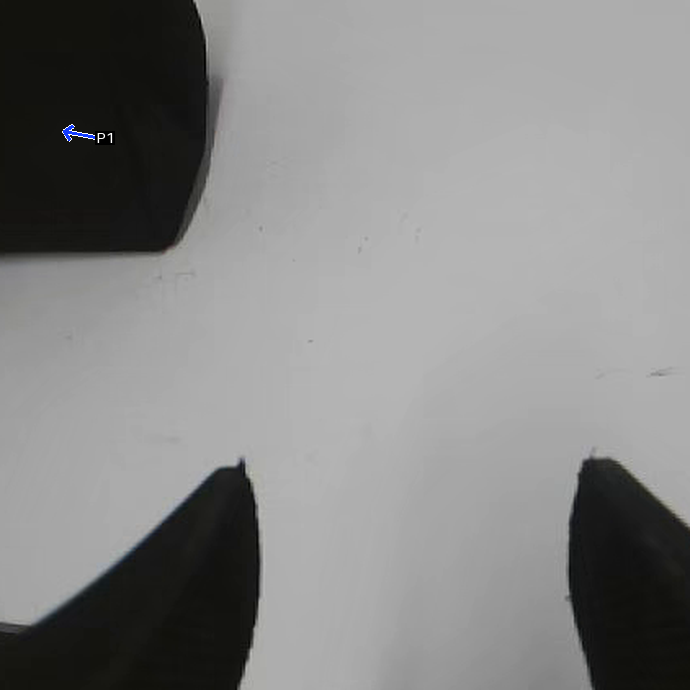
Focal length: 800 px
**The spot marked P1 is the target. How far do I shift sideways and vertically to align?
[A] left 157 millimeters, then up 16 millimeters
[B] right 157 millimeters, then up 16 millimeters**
A

